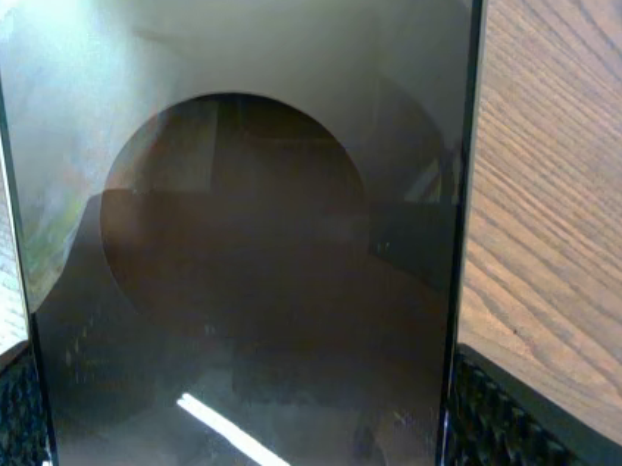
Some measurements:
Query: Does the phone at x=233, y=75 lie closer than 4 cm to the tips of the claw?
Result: no
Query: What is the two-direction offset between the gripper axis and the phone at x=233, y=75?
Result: 0.3 cm to the left, then 5.7 cm up
